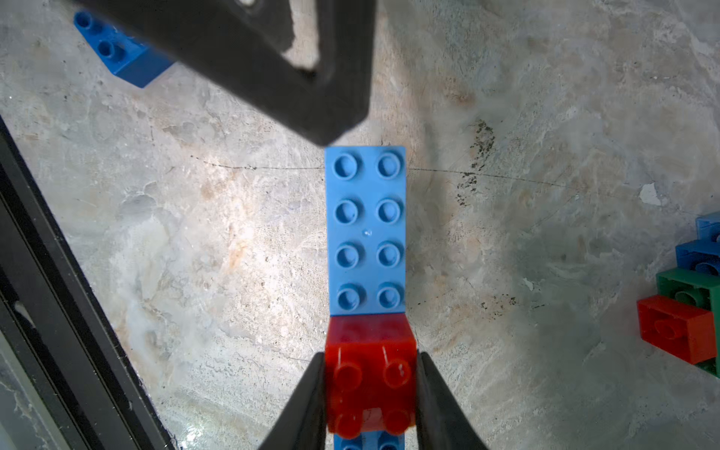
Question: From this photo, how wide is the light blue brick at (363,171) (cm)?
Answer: Roughly 3.0 cm.

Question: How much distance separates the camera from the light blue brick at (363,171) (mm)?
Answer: Roughly 96 mm.

